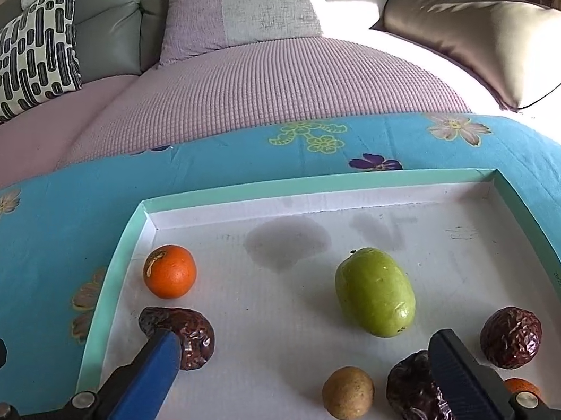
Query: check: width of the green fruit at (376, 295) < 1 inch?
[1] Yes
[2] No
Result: 2
